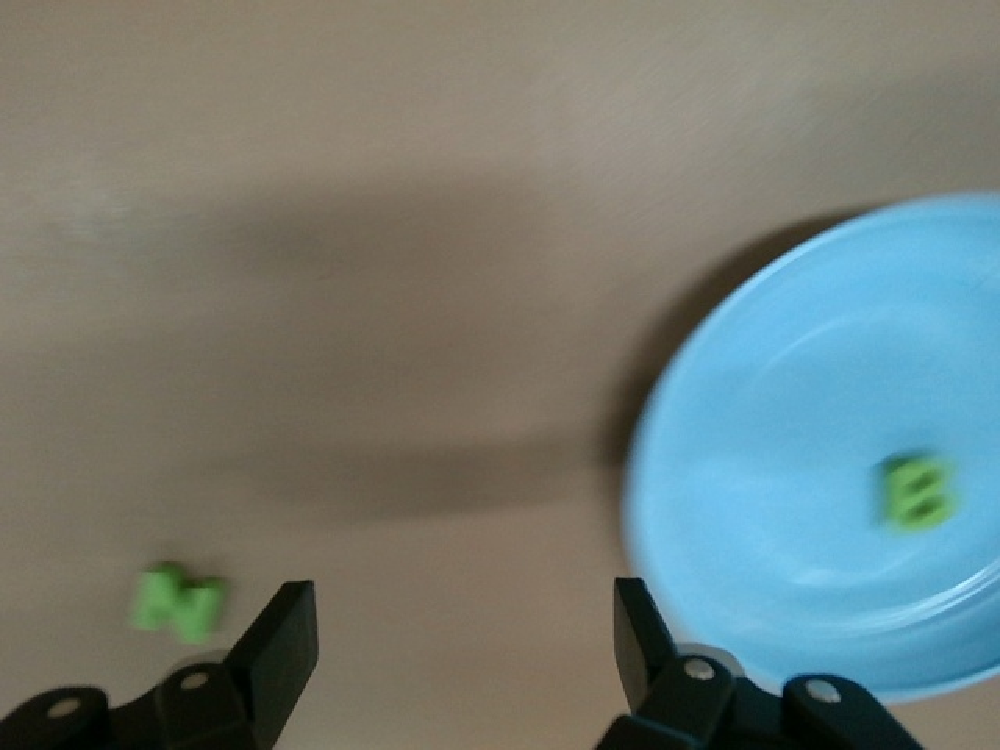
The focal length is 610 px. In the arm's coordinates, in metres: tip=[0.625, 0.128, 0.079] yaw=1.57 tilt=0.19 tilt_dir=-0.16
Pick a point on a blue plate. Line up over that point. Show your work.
Blue plate: pixel (852, 358)
Spot straight below the gripper: (479, 471)
Offset right in the picture ~ 0.136 m
Offset up in the picture ~ 0.047 m
Picture right, in the arm's axes = (cos(yaw), sin(yaw)) = (cos(1.57), sin(1.57)) = (0.001, 1.000)
Picture up, in the arm's axes = (-sin(yaw), cos(yaw)) = (-1.000, 0.001)
Move = offset right * picture right + offset up * picture up = 0.136 * (0.001, 1.000) + 0.047 * (-1.000, 0.001) = (-0.047, 0.136) m
New position = tip + move = (0.625, 0.128) + (-0.047, 0.136) = (0.578, 0.264) m
Distance to move = sqrt((-0.047)**2 + 0.136**2) = 0.144 m
Lined up before the move (within 0.02 m)? 0.144 >= 0.02, so no
